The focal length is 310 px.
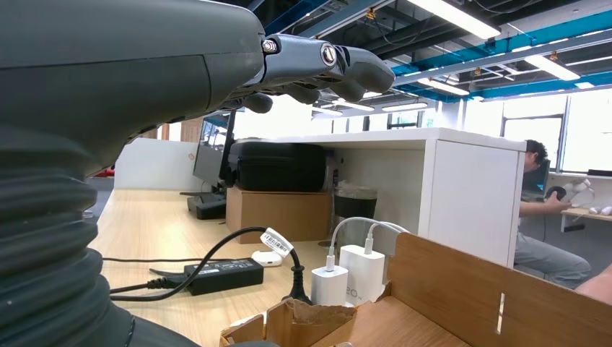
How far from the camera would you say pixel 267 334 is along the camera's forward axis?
215 mm
